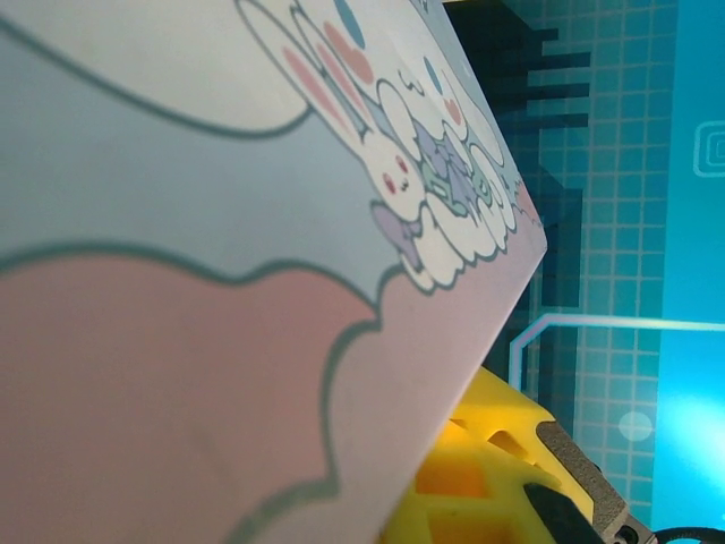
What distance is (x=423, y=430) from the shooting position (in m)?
0.069

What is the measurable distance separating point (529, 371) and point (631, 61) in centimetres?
46.7

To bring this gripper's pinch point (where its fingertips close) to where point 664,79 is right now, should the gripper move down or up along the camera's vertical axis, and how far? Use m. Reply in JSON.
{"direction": "up", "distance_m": 0.301}

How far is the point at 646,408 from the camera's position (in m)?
0.634

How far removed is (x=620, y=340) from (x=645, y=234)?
15.7 cm

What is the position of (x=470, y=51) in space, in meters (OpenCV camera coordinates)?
(0.164, -0.333, 0.664)

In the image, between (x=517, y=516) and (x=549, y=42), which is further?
(x=549, y=42)

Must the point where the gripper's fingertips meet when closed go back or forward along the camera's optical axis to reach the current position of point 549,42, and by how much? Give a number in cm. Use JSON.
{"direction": "forward", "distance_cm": 54.5}

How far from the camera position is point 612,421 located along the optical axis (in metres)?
0.646

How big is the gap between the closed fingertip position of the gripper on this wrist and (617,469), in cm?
72.0

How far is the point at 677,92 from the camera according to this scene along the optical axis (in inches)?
23.76

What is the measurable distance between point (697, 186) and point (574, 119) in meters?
0.189

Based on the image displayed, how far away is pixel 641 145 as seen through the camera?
61.8 cm

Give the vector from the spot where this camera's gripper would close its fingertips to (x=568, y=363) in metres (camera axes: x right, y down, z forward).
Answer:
(0.306, 0.103, 0.562)

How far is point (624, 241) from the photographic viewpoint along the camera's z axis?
0.629 meters

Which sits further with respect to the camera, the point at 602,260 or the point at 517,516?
the point at 602,260

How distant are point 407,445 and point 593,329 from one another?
26.45 inches

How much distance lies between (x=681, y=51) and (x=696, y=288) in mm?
327

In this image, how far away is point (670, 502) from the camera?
2.083 feet

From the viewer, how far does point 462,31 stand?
0.664m

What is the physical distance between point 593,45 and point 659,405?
0.525m

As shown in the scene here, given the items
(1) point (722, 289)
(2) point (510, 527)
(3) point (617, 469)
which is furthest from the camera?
(3) point (617, 469)

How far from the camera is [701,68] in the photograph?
59.5 centimetres

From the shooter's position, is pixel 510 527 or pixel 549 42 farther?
pixel 549 42

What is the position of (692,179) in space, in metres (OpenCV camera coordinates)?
(0.458, -0.127, 0.605)

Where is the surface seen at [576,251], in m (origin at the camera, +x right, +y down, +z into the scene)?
(0.314, -0.030, 0.645)

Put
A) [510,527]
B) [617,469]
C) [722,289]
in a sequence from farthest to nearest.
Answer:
[617,469] → [722,289] → [510,527]
